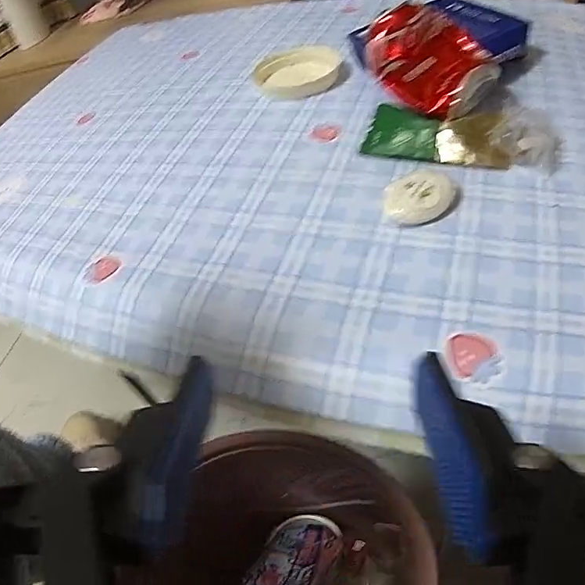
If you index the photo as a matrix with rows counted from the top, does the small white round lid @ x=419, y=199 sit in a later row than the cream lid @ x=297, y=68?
Yes.

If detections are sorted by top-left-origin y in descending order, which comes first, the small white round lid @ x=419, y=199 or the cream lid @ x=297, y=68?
The small white round lid.

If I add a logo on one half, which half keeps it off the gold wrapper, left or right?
Left.

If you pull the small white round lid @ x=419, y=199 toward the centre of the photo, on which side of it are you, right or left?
Left.

